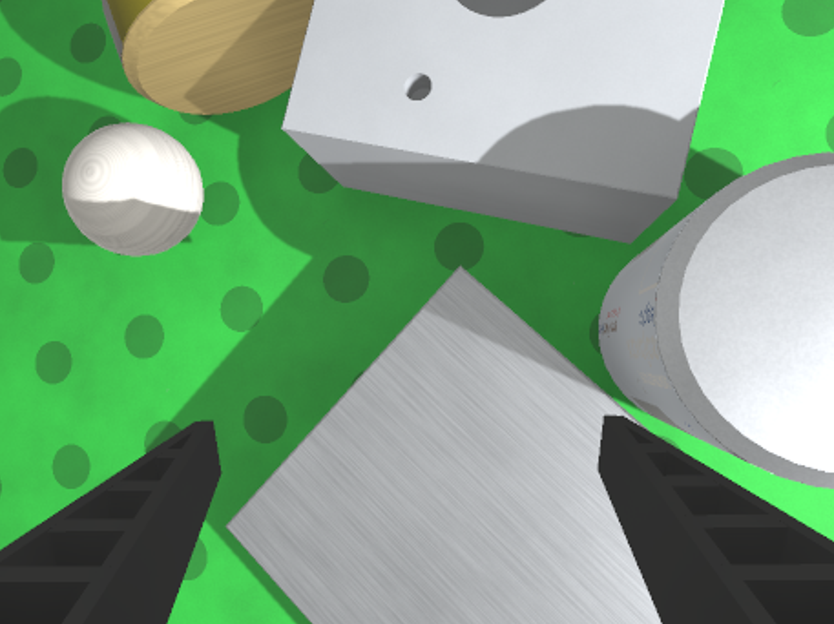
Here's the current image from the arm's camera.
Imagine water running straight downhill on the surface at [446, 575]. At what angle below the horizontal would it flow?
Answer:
0°
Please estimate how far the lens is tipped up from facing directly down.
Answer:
10°
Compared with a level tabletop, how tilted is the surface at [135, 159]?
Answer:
37°
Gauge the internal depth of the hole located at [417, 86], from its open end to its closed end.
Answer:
11 millimeters
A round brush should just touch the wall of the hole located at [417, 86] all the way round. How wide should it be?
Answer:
9 millimeters
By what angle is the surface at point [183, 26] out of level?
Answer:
90°
